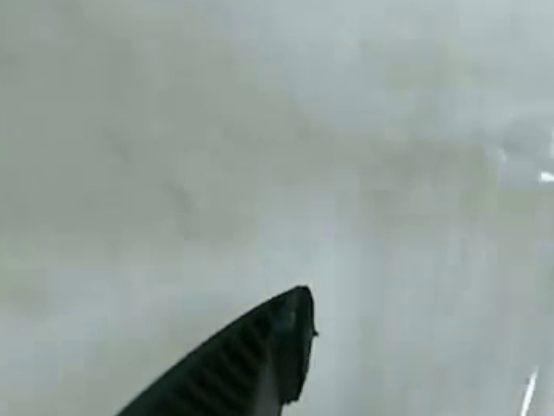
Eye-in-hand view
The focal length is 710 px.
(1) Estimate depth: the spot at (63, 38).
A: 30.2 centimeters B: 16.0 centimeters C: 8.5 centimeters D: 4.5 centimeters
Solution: B: 16.0 centimeters
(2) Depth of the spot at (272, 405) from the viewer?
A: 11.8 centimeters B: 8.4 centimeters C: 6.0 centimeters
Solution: A: 11.8 centimeters
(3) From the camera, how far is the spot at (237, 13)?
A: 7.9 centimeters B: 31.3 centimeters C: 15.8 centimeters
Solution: C: 15.8 centimeters
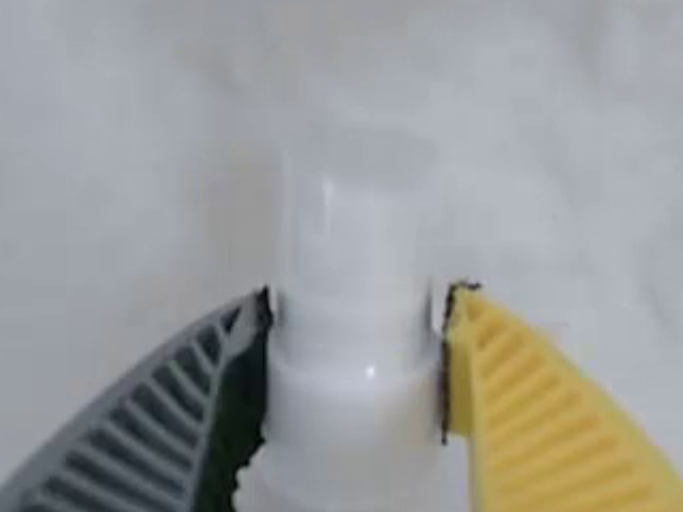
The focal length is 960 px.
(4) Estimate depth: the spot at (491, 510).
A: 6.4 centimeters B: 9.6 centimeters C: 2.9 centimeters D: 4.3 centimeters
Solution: B: 9.6 centimeters
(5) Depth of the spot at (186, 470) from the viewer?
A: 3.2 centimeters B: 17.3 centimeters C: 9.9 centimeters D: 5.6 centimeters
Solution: C: 9.9 centimeters
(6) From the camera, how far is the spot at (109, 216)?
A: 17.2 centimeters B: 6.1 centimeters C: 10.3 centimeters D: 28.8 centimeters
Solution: A: 17.2 centimeters
